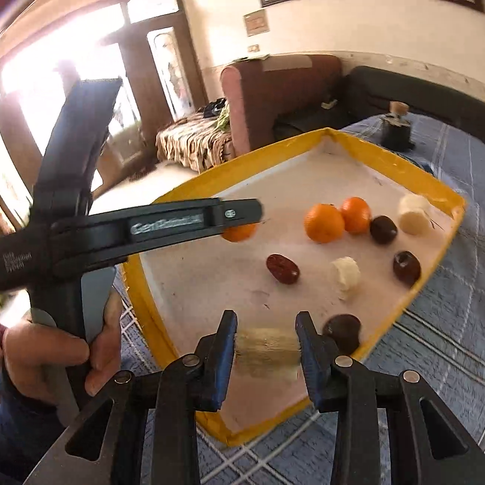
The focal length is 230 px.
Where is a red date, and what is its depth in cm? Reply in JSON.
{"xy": [282, 269], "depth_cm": 18.2}
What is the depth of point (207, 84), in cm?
241.5
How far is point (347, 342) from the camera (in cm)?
13.3
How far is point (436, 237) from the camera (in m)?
0.198
